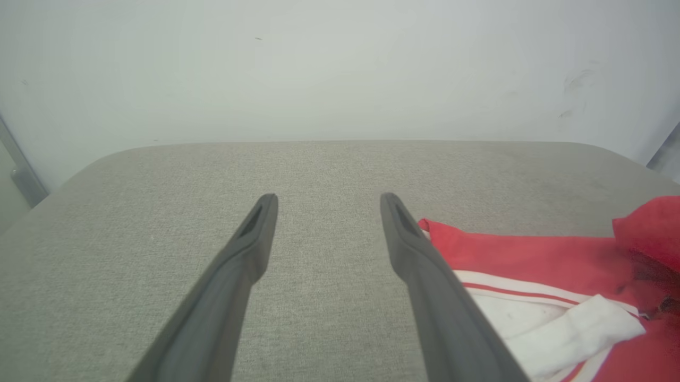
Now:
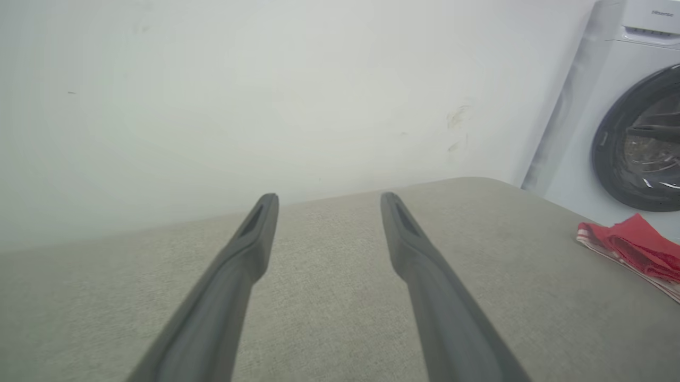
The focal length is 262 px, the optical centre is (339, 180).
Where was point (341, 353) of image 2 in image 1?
[444, 217]
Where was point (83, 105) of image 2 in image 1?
[266, 50]
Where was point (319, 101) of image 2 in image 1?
[436, 54]
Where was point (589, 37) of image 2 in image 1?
out of view
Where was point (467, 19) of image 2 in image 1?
out of view
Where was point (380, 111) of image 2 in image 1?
[493, 68]
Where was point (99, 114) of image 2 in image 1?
[275, 57]
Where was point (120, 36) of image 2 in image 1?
out of view
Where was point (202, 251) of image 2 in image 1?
[346, 155]
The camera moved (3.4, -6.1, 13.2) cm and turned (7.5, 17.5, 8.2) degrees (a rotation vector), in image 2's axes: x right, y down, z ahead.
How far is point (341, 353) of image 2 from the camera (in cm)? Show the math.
Match in image 1: (444, 217)
Lens distortion: small
Corrected for the turn = (444, 217) rotated by (-7.5, -17.5, -8.2) degrees = (367, 240)
Shift in y = 240 − 353 = -113 px
Pixels from centre = 240 − 180 = 60 px
Depth = (focal length × move down − pixels from centre × move ahead) / shift = (262 × (-6.1) − 60 × 13.2) / (-113) = (-1598.2 − 792) / (-113) = -2390.2 / (-113) = 21.2 cm
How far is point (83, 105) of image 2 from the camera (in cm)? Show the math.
Match in image 1: (266, 50)
Lens distortion: too large to triangulate
Depth ≈ 38.0 cm
